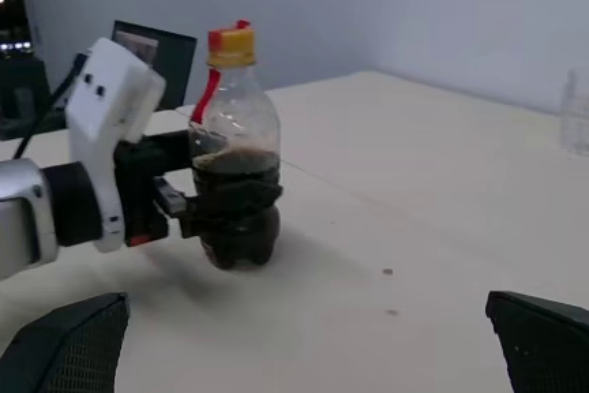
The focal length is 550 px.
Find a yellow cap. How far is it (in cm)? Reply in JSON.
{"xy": [232, 45], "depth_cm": 32.7}
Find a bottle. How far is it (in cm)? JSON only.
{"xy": [236, 122], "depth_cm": 34.5}
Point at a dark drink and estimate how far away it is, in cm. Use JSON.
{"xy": [242, 240], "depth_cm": 37.4}
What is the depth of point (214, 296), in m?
0.36
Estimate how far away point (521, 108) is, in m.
0.74
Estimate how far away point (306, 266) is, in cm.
39.3
